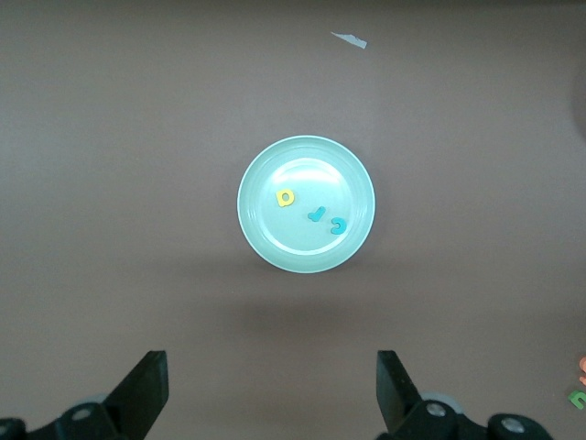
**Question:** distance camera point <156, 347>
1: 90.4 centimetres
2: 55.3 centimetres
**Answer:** 2

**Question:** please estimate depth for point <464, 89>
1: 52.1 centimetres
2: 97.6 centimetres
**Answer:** 1

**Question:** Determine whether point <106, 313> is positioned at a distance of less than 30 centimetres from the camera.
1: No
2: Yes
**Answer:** 1

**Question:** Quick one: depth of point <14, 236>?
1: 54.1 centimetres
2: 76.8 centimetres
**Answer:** 1

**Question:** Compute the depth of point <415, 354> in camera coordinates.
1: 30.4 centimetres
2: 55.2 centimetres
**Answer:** 2

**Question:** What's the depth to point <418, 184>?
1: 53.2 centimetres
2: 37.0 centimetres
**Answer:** 1

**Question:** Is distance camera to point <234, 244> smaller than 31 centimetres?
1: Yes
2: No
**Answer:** 2

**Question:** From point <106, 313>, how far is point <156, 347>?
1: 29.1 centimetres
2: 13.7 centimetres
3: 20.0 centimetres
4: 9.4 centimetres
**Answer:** 4

